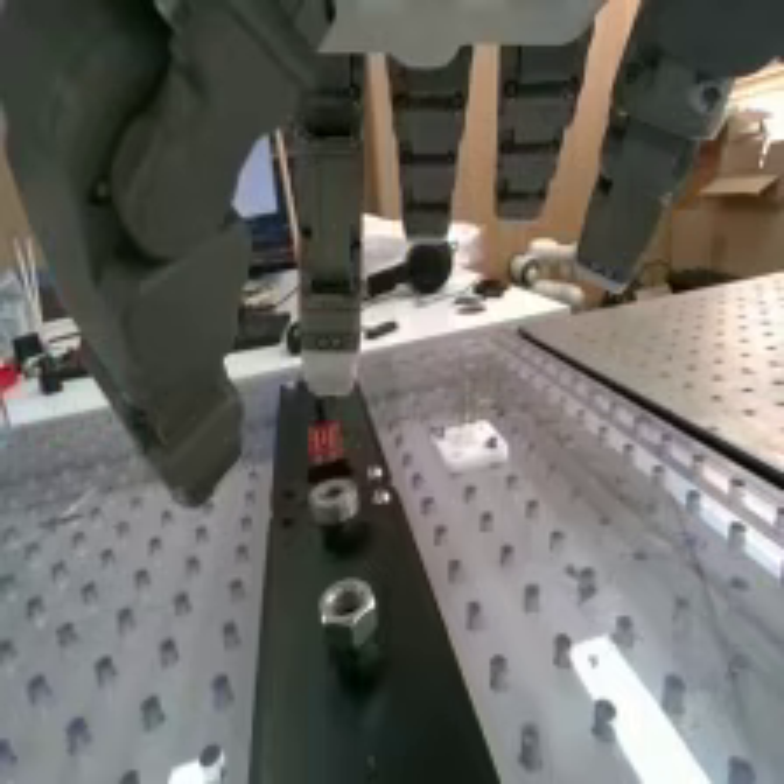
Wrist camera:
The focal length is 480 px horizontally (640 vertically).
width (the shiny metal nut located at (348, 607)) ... 2 cm
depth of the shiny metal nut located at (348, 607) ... 17 cm
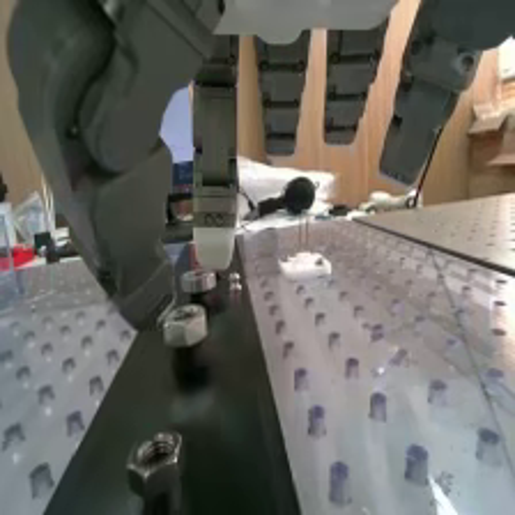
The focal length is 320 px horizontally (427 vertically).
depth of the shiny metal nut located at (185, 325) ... 14 cm
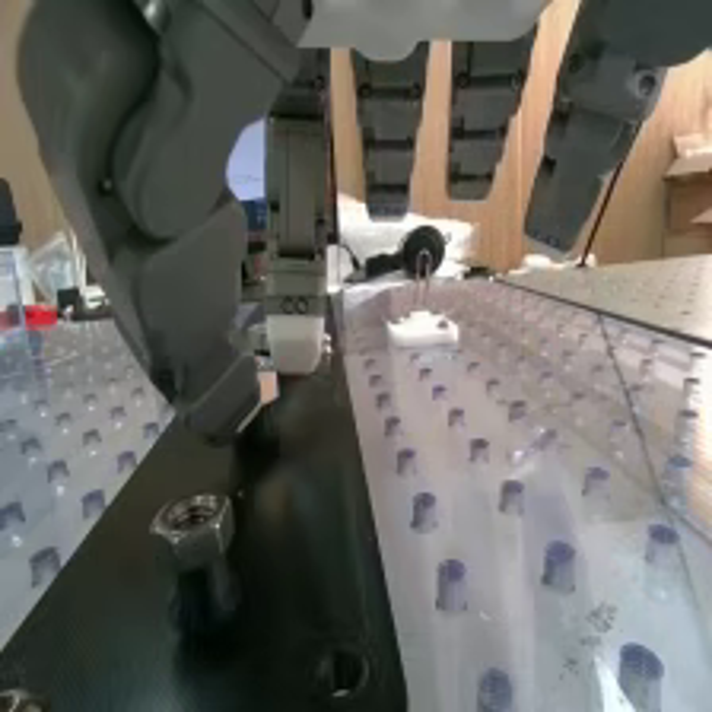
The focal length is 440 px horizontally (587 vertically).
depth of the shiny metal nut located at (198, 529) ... 8 cm
